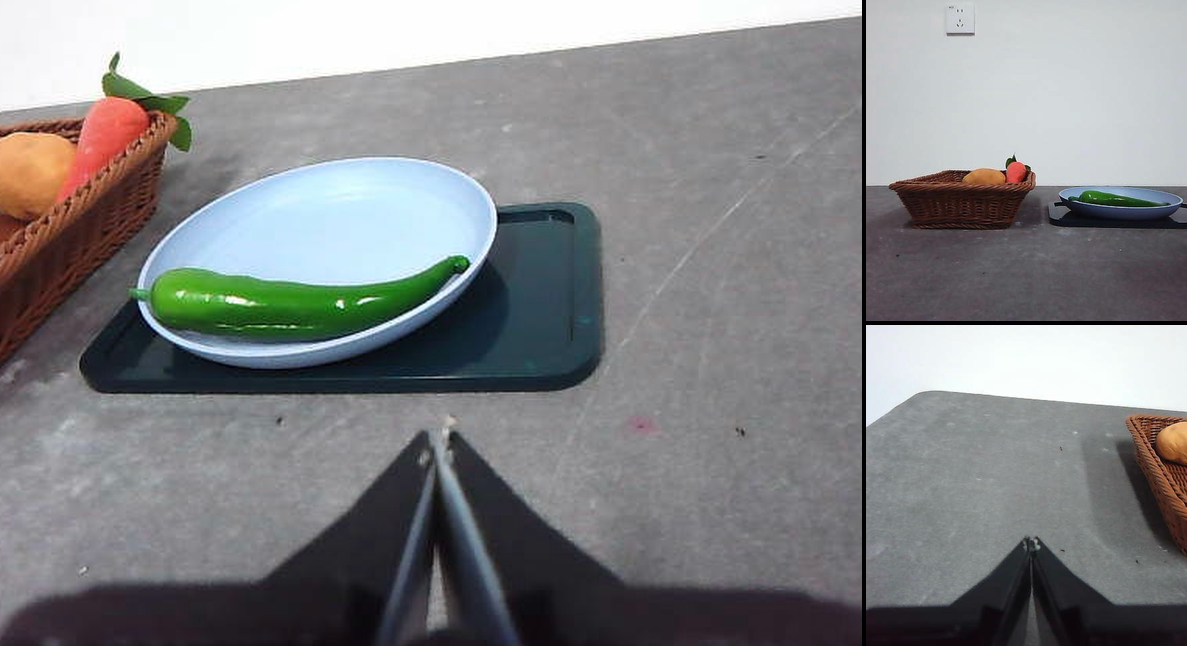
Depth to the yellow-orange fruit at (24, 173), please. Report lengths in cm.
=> 48.1 cm
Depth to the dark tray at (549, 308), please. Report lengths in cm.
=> 35.5 cm
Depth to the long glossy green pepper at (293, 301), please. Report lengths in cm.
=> 34.2 cm
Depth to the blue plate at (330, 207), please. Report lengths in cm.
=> 46.1 cm
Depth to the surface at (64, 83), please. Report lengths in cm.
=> 79.3 cm
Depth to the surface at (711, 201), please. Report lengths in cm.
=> 41.7 cm
